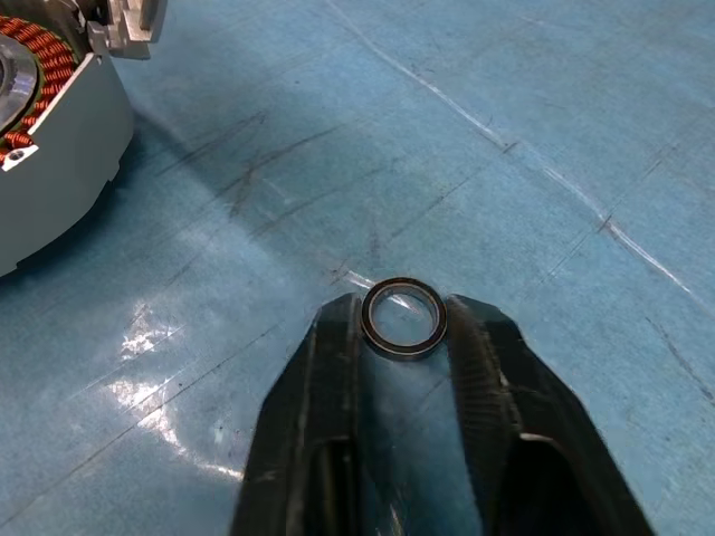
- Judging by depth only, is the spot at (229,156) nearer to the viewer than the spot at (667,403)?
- No
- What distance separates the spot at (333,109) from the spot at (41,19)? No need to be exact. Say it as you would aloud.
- Three inches
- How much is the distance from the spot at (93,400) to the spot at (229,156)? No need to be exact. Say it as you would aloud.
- Three inches
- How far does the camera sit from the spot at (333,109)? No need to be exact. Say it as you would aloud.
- Six inches
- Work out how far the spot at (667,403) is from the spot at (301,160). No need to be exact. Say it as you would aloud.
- Four inches
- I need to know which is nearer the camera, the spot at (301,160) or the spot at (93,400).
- The spot at (93,400)
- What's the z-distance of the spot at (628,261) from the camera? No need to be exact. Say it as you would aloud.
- Five inches
